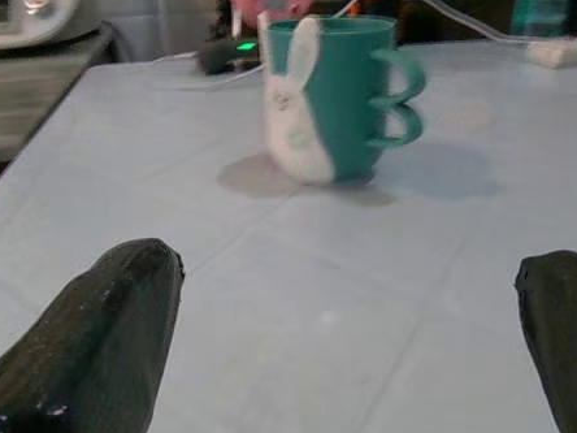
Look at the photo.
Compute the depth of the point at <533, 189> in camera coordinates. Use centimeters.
34.1 centimeters.

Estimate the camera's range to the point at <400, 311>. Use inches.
9.2 inches.

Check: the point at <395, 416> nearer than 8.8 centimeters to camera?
No.

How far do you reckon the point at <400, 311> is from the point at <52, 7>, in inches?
30.2 inches.

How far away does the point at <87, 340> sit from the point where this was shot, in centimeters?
6.5 centimeters.

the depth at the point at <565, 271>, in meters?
0.087 meters.

